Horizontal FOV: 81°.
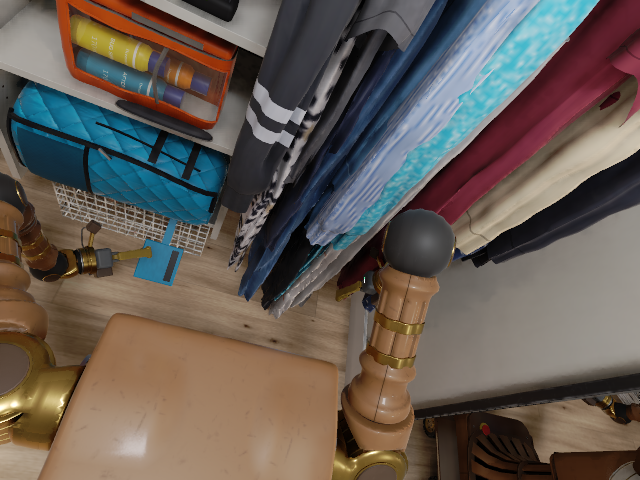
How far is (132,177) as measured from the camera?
86.9 cm

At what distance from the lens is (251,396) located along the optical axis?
0.461 m

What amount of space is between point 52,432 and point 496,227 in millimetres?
696

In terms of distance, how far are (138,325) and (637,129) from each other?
2.208ft

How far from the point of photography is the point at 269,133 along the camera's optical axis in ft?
1.689

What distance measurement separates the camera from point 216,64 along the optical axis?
68.9 centimetres

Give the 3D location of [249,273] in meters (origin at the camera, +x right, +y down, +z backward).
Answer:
(-0.199, 0.094, -1.054)

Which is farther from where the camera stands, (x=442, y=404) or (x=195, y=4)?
(x=442, y=404)

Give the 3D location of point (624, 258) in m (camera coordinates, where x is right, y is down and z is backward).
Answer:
(0.517, 0.031, -0.635)

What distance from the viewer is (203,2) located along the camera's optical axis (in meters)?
0.585

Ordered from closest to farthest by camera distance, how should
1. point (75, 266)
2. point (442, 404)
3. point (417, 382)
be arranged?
point (75, 266), point (442, 404), point (417, 382)

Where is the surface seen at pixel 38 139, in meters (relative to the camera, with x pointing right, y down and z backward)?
(-0.602, -0.215, -0.799)

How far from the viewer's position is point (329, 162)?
637mm

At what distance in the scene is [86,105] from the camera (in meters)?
0.829

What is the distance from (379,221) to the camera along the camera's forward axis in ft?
2.480

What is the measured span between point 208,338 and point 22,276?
27.2 cm

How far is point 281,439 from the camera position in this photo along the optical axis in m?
0.447

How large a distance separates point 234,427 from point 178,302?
3.147ft

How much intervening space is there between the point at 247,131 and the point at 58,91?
22.34 inches

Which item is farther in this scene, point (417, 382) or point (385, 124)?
point (417, 382)

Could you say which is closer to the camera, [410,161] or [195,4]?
[410,161]

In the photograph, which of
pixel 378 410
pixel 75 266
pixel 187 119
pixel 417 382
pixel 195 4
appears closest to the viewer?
pixel 378 410

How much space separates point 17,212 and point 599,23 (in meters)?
0.871
